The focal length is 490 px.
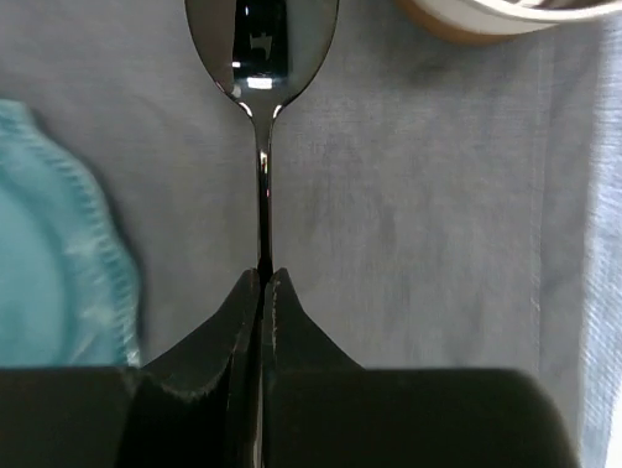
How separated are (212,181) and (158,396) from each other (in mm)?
153

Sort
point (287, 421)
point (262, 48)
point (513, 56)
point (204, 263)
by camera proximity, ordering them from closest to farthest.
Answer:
1. point (287, 421)
2. point (262, 48)
3. point (513, 56)
4. point (204, 263)

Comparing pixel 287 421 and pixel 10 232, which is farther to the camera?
pixel 10 232

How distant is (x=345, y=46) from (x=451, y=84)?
40mm

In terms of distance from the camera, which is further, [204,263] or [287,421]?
[204,263]

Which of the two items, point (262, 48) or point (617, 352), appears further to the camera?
point (617, 352)

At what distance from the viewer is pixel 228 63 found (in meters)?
0.13

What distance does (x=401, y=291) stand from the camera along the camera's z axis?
0.20 meters

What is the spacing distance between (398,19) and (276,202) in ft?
0.26

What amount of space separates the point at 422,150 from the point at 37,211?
0.15 m

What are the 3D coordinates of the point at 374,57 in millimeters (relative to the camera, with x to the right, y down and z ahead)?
(22, -63, 173)

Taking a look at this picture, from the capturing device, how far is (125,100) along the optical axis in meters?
0.18

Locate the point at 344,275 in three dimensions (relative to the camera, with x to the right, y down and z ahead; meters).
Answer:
(0.013, 0.016, 0.194)

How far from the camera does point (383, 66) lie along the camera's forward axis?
17.3cm

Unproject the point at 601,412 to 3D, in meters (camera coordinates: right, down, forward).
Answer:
(0.118, 0.073, 0.207)

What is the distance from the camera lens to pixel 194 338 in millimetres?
93

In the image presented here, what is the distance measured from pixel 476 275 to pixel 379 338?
4.6cm

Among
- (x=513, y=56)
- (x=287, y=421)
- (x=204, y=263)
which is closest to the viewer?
(x=287, y=421)

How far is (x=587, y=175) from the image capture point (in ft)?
0.59

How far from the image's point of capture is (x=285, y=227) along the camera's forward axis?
19.0 cm

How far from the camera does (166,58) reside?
0.17m

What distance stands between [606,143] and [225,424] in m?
0.18

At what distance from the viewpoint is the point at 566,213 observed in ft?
0.61
